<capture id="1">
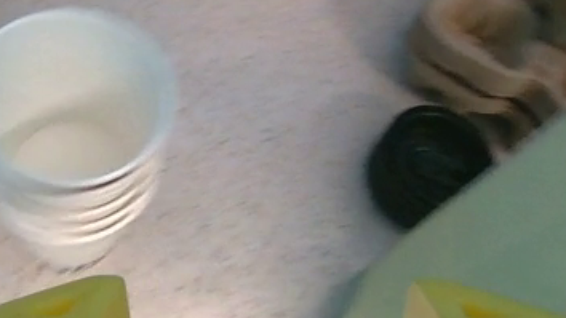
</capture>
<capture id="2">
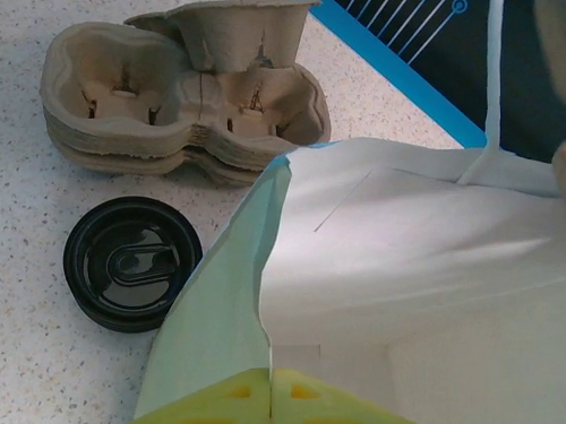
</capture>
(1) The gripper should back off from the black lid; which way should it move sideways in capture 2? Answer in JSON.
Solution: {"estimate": "right"}
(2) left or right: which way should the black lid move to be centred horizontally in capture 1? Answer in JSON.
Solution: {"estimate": "left"}
